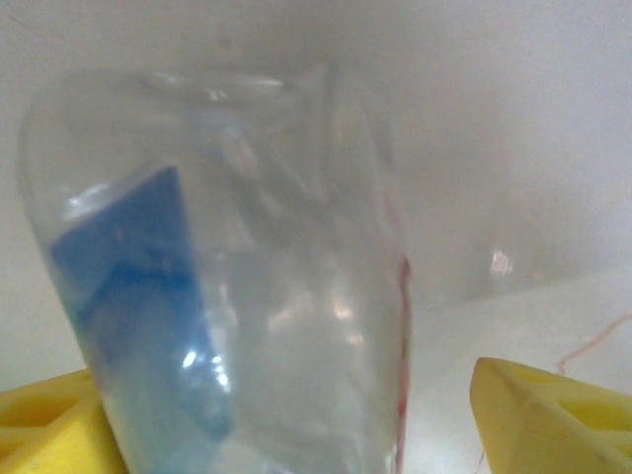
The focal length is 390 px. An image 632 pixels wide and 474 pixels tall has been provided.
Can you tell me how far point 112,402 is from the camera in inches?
2.76

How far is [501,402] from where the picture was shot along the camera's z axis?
81 mm

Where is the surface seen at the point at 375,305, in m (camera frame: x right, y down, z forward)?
(0.017, 0.019, 0.108)

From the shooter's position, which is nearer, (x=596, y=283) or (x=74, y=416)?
(x=74, y=416)

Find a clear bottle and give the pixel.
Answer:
(227, 276)

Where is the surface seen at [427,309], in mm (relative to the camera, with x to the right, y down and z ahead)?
(32, 20, 109)

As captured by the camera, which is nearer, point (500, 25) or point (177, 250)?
point (500, 25)

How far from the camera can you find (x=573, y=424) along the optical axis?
62 millimetres

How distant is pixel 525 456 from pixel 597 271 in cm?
5.6

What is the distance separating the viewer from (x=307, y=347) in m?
0.113

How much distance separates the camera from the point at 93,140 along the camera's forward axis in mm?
94

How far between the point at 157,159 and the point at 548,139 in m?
0.093

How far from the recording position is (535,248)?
0.099 meters

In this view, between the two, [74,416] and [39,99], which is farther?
[39,99]

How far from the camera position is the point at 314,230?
10.0 centimetres

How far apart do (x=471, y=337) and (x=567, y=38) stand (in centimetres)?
7.8

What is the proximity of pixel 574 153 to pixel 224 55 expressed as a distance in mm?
81

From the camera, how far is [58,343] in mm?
122
